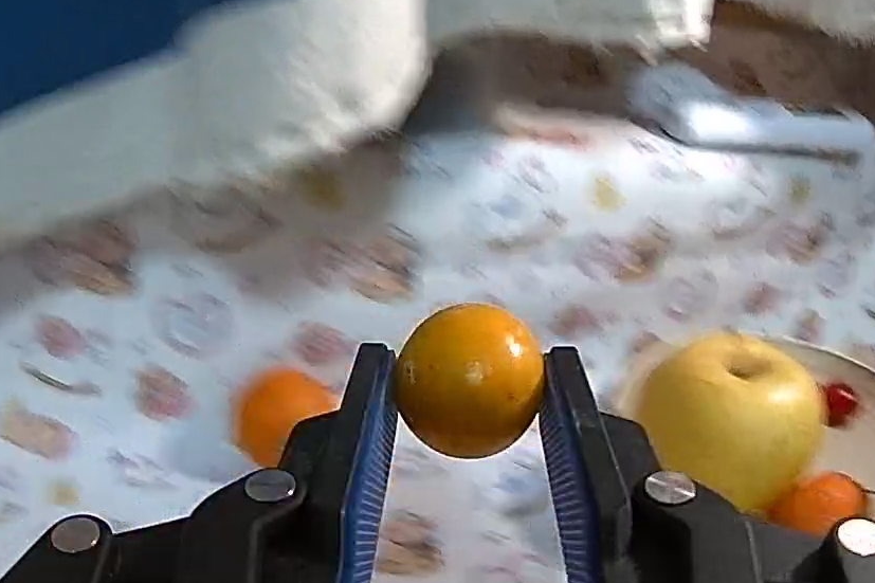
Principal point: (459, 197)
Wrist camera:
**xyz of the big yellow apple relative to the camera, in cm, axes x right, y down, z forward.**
(10.5, 8.4, 22.6)

